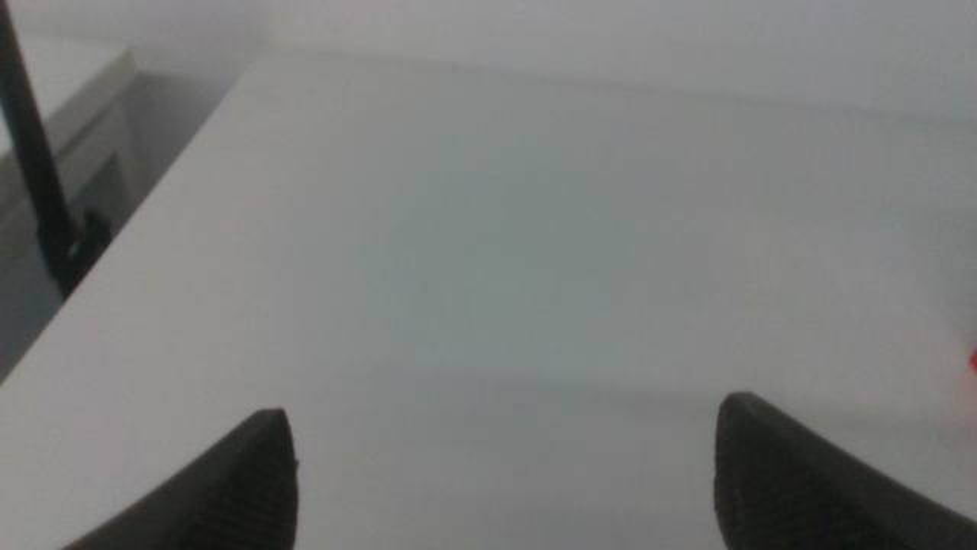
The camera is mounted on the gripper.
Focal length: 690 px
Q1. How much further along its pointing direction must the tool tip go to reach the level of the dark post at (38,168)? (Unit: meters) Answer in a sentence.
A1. The fingertips would draw even with the dark post at (38,168) after a forward move of 0.295 m.

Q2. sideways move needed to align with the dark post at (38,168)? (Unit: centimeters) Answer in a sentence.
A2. The off-center distance of the dark post at (38,168) from the gripper centerline is 26.3 cm to the left.

